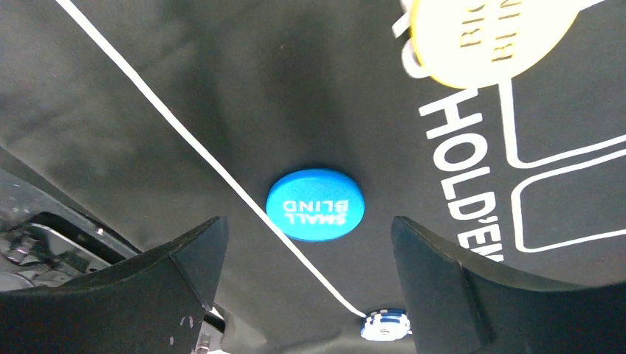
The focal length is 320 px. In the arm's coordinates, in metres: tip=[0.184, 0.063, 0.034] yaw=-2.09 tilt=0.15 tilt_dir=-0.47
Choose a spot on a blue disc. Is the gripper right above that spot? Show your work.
Blue disc: pixel (316, 202)
Where the gripper would land: (309, 200)
Gap right in the image ≈ 0.003 m
Gap up in the image ≈ -0.002 m
Image right, in the arm's axes = (cos(yaw), sin(yaw)) = (cos(-2.09), sin(-2.09)) = (-0.496, -0.868)
Image up, in the arm's axes = (-sin(yaw), cos(yaw)) = (0.868, -0.496)
Move = gap right × image right + gap up × image up = 0.003 × (-0.496, -0.868) + (-0.002) × (0.868, -0.496) = (-0.003, -0.002) m
New position = tip + move = (0.184, 0.063) + (-0.003, -0.002) = (0.181, 0.061) m
Length of the move = √((-0.003)² + (-0.002)²) = 0.004 m
Lined up (within 0.02 m)? 0.004 < 0.02, so yes
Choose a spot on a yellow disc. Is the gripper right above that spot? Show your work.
Yellow disc: pixel (481, 40)
Where the gripper would land: (309, 200)
Gap right in the image ≈ 0.058 m
Gap up in the image ≈ 0.078 m
Image right, in the arm's axes = (cos(yaw), sin(yaw)) = (cos(-2.09), sin(-2.09)) = (-0.496, -0.868)
Image up, in the arm's axes = (-sin(yaw), cos(yaw)) = (0.868, -0.496)
Move = gap right × image right + gap up × image up = 0.058 × (-0.496, -0.868) + 0.078 × (0.868, -0.496) = (0.039, -0.089) m
New position = tip + move = (0.184, 0.063) + (0.039, -0.089) = (0.223, -0.026) m
Length of the move = √(0.039² + (-0.089)²) = 0.097 m
Lined up (within 0.02 m)? 0.097 ≥ 0.02, so no
